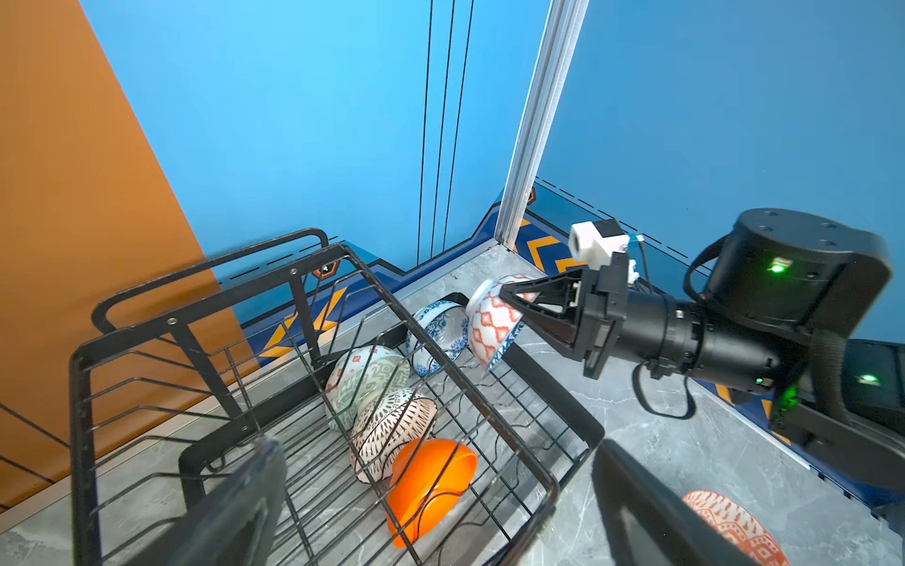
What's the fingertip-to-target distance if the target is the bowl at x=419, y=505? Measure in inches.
11.7 in
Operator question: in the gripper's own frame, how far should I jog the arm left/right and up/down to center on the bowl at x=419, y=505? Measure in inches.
left by 0.8 in, then down by 10.3 in
